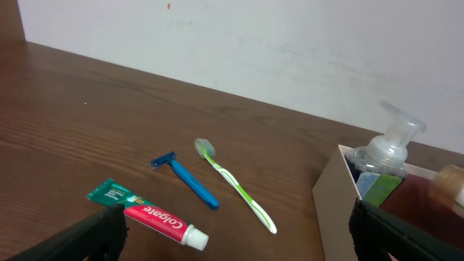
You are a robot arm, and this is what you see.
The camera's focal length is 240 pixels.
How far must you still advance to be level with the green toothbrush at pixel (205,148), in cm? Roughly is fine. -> Close to 26 centimeters.
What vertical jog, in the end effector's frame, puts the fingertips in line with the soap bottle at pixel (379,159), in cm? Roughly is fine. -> The TCP, moving up or down in the end effector's frame to center on the soap bottle at pixel (379,159), needs to go 8 centimeters down.
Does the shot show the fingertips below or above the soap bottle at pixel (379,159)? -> In the shot, the fingertips are below the soap bottle at pixel (379,159).
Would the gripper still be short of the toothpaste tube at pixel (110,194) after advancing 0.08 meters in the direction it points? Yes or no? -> Yes
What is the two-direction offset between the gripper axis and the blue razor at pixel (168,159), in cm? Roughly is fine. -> The alignment correction needed for the blue razor at pixel (168,159) in the gripper's frame is 10 centimeters to the left and 12 centimeters down.
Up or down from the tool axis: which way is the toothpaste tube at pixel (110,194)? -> In gripper coordinates, pointing straight at the toothpaste tube at pixel (110,194) requires the gripper to move down.
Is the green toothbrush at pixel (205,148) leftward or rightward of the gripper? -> Left!
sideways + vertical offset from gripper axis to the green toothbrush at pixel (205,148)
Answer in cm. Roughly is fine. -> You'd move 5 centimeters to the left and 12 centimeters down.
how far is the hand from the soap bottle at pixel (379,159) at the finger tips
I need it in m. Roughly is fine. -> Something like 0.26 meters.
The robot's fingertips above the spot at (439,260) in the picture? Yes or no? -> Yes.
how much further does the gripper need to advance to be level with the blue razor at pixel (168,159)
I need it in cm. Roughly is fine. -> 22 centimeters or so.
